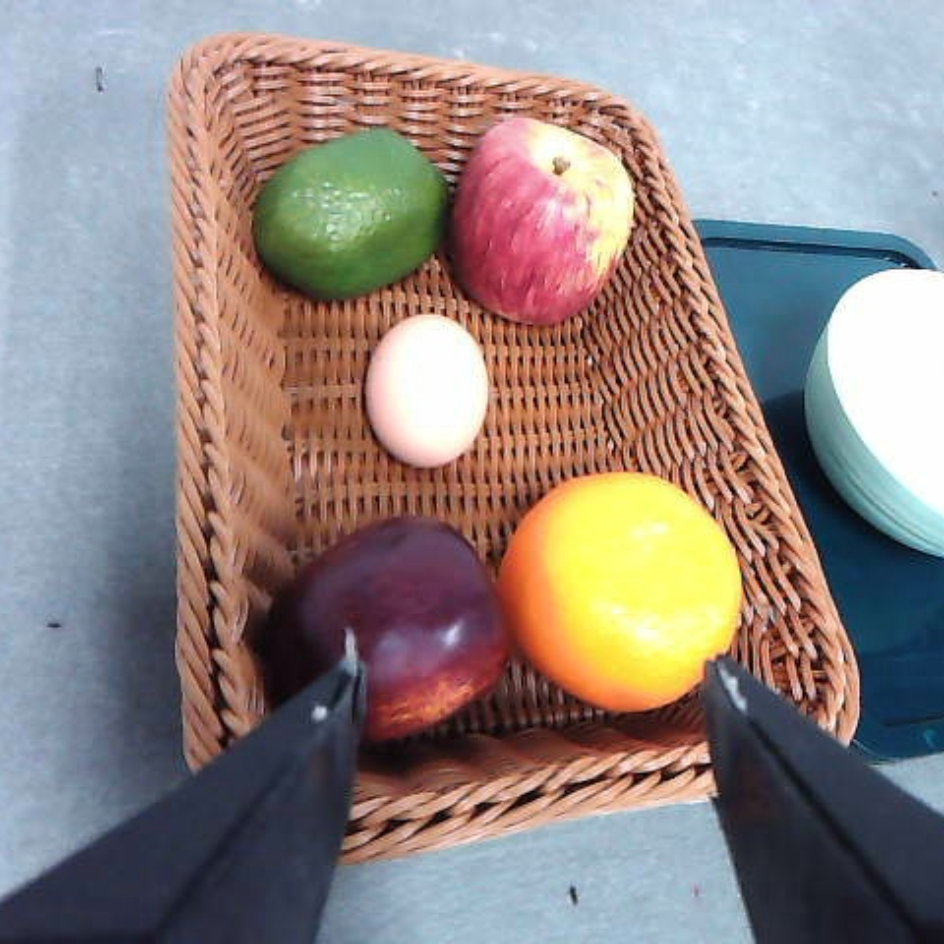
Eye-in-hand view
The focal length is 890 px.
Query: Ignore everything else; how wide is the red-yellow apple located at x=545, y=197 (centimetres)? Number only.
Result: 6.8
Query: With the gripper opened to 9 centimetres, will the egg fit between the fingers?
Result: yes
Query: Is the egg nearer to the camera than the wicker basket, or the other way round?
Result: egg
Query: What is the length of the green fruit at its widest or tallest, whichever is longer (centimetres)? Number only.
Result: 7.6
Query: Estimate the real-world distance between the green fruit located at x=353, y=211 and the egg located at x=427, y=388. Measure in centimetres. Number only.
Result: 7.2
